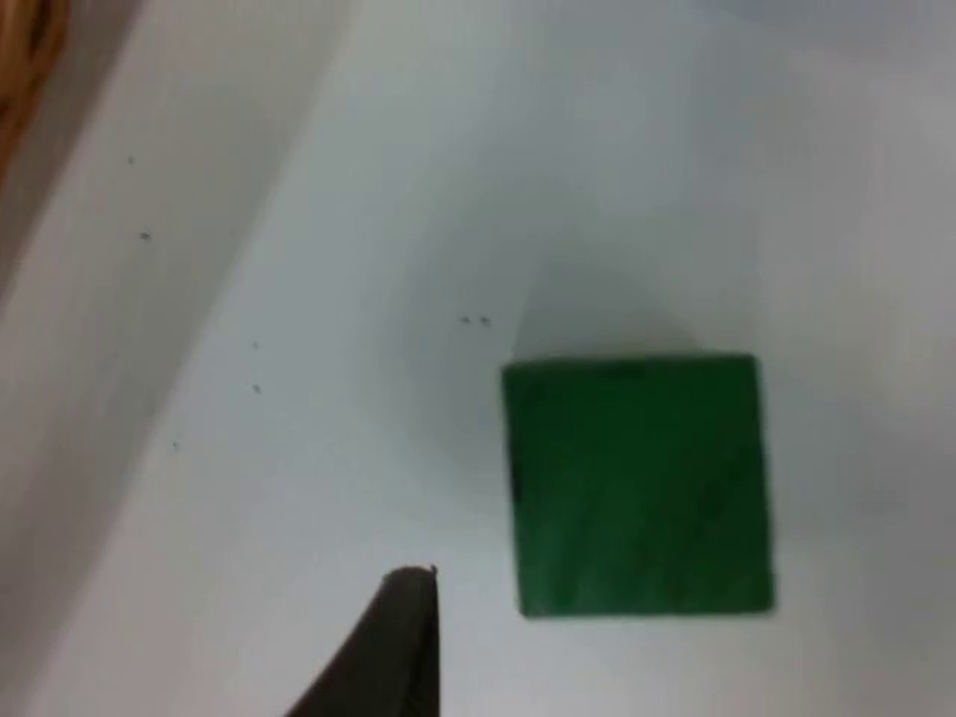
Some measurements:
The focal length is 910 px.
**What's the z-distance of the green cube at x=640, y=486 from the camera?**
Maybe 17.3 cm.

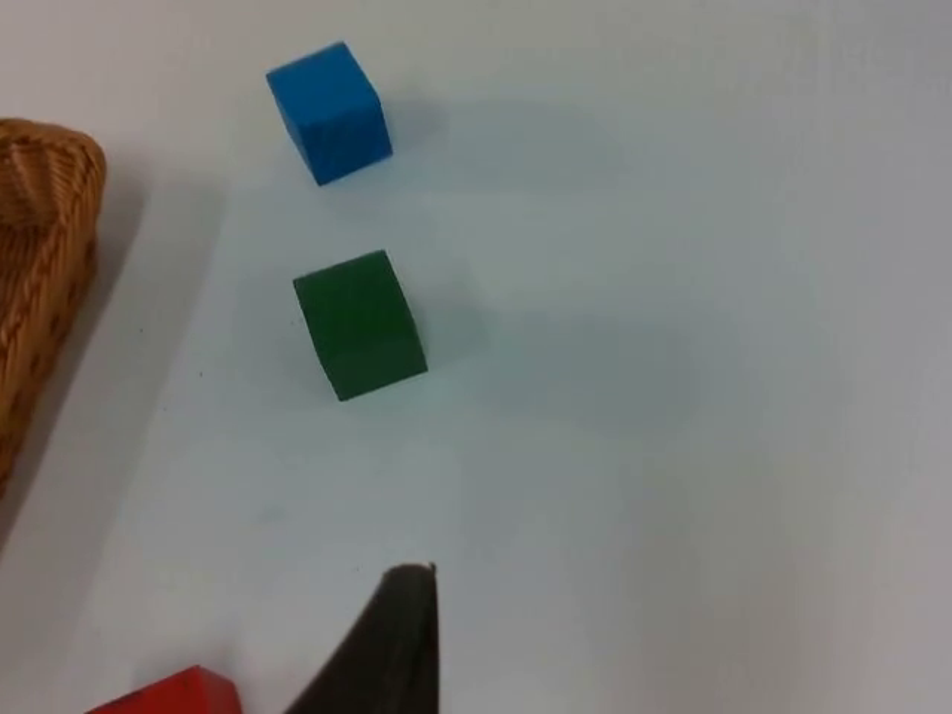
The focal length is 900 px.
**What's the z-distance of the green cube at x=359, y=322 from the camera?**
Maybe 43.3 cm.

